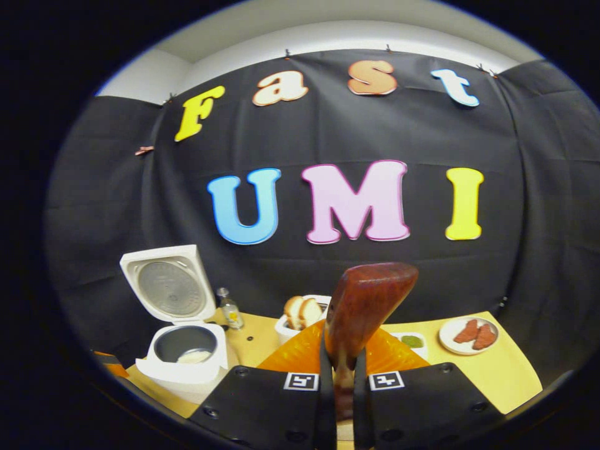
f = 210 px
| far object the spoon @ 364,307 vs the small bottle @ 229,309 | The small bottle |
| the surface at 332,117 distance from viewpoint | 637 millimetres |
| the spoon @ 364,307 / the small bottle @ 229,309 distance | 684 millimetres |
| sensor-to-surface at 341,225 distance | 670 millimetres |
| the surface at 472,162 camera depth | 519 millimetres |
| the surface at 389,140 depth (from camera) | 597 millimetres |
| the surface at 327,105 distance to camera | 636 millimetres |
